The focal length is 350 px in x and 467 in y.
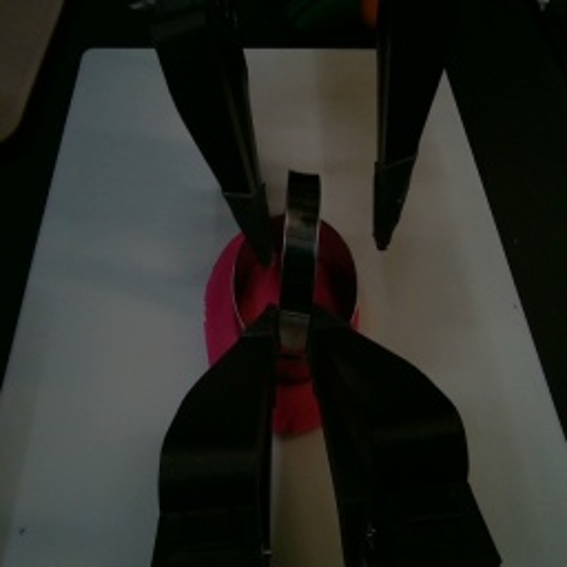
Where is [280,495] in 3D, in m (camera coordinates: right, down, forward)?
(-0.002, 0.067, 0.149)

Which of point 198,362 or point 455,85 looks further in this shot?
point 455,85

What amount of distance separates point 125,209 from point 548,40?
0.305m

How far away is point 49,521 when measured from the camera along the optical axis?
14.3cm

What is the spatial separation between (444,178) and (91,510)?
0.221 m

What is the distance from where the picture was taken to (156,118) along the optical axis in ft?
0.659

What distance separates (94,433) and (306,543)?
101 mm

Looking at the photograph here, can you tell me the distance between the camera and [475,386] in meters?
0.169

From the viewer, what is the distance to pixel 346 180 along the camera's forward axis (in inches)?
7.92

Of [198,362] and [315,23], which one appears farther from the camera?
[315,23]

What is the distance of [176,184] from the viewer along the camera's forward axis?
19.0 centimetres

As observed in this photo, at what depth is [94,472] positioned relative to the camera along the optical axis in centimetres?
15.1

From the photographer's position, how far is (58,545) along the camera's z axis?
0.140m

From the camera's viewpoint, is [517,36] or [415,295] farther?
[517,36]

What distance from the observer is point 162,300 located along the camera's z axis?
0.572ft

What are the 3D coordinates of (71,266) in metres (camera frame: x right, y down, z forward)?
(-0.107, -0.008, 0.172)

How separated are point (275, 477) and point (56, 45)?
0.789 ft

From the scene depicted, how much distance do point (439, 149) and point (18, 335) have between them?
0.239m

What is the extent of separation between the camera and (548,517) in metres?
0.156

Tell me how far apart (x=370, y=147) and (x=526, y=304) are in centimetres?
10.9

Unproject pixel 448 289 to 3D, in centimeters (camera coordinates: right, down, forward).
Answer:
(8.6, 0.0, 18.2)
